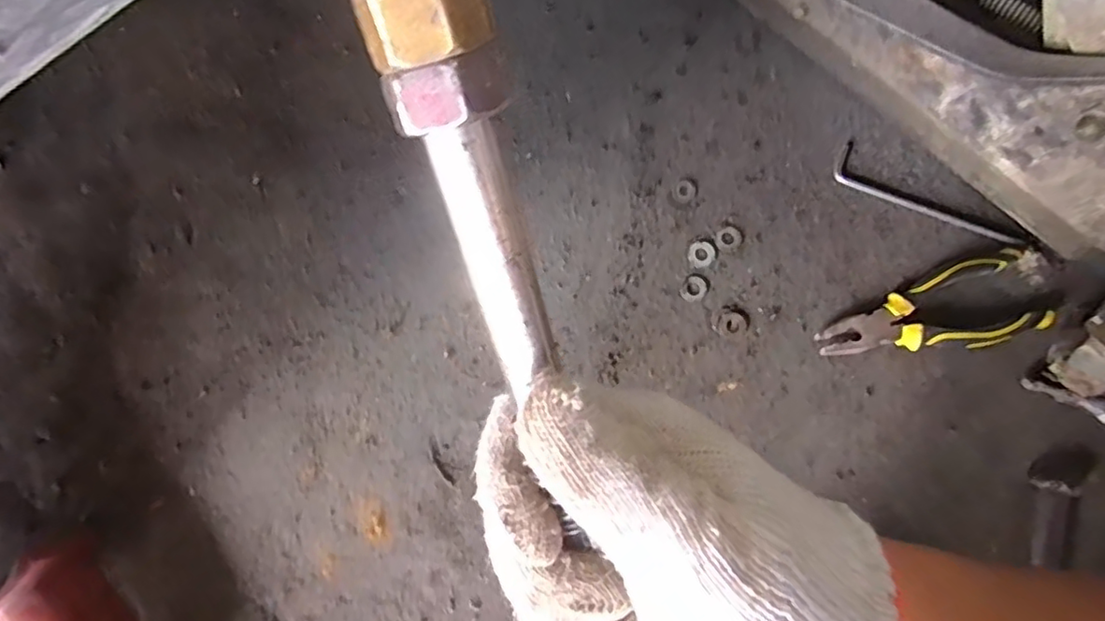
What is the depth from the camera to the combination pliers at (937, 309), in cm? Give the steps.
Opposite edges: (814, 341), (1059, 279)
True size across the view ~ 21.8 cm
Size in the image = sqrt((1059 - 814)**2 + (341 - 279)**2) = 253 px
Focal length ~ 600 px
Distance = focal length * true size / size in the image = 600 * 21.8 / 253 = 51.7 cm
